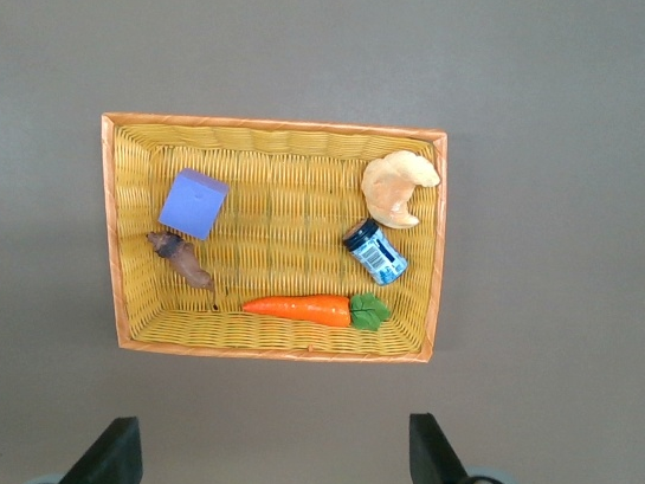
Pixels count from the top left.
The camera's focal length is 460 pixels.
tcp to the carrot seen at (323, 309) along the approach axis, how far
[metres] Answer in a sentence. The forward offset of the carrot seen at (323, 309) from the gripper's fingertips along the gripper's axis is 0.425 metres.
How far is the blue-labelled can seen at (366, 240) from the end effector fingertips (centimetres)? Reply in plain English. Straight-line range from the fingertips to the blue-labelled can seen at (366, 240): 41.4 centimetres.
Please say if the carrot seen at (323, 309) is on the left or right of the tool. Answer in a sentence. To reach the carrot seen at (323, 309), the hand has to go right.
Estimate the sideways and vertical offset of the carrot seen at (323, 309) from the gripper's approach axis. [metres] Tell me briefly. It's 0.037 metres to the right and 0.060 metres down.
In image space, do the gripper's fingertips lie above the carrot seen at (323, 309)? No.
